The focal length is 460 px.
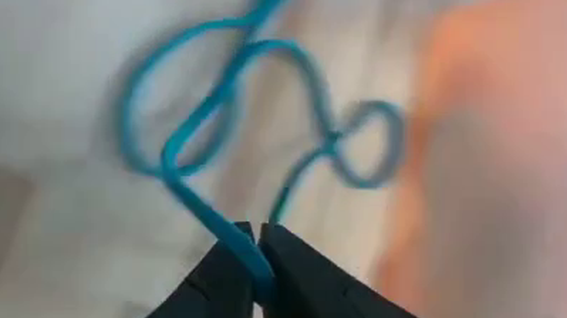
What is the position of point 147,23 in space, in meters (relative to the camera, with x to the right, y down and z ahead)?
(-0.032, -0.031, 0.105)

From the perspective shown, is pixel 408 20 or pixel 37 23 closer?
pixel 37 23

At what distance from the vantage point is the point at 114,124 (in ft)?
0.332

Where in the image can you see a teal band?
[223,128]

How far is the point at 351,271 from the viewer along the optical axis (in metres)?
0.174

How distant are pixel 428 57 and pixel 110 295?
5.93 inches

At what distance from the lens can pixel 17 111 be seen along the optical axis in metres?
0.086

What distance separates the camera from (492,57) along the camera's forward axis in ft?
0.567

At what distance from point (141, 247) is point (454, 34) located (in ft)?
0.471

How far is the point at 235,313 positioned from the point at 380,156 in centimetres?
12.6

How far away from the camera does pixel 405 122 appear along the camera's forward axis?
7.51 inches

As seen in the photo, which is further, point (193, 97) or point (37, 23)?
point (193, 97)

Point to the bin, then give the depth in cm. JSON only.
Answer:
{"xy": [537, 128], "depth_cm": 15.6}

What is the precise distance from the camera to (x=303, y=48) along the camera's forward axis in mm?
144

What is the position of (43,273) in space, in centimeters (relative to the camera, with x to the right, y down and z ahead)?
(-5.1, 2.4, 9.2)

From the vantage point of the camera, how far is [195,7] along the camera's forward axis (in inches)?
4.50

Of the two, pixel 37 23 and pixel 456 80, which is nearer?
pixel 37 23

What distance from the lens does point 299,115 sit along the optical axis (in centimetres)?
14.5
